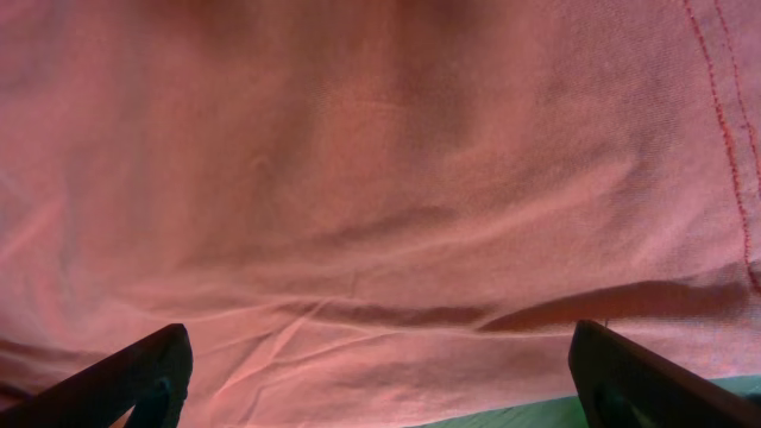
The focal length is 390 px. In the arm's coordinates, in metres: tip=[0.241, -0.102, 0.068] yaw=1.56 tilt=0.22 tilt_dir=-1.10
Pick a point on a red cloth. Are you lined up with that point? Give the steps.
Red cloth: pixel (373, 184)
Spot straight below the gripper: (416, 198)
Offset right in the image ≈ -0.019 m
Offset up in the image ≈ 0.005 m
Image right, in the arm's axes = (cos(yaw), sin(yaw)) = (cos(1.56), sin(1.56)) = (0.011, 1.000)
Image up, in the arm's axes = (-sin(yaw), cos(yaw)) = (-1.000, 0.011)
Move = offset right × image right + offset up × image up = -0.019 × (0.011, 1.000) + 0.005 × (-1.000, 0.011) = (-0.005, -0.019) m
New position = tip + move = (0.241, -0.102) + (-0.005, -0.019) = (0.236, -0.121) m
Length of the move = √((-0.005)² + (-0.019)²) = 0.01965 m
Lined up (within 0.02 m)? 0.01965 < 0.02, so yes
